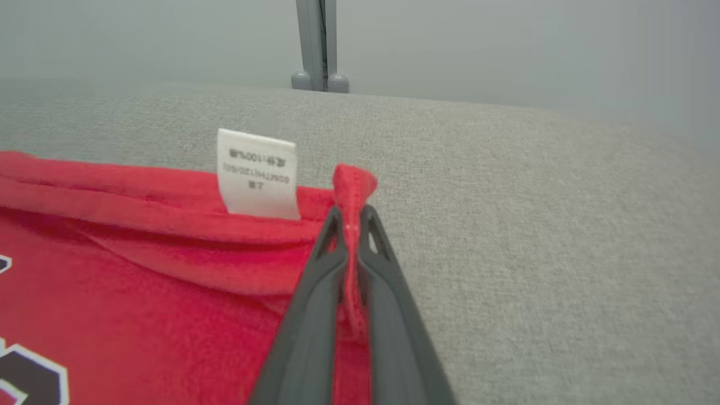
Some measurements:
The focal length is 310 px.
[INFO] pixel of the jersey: (145,275)
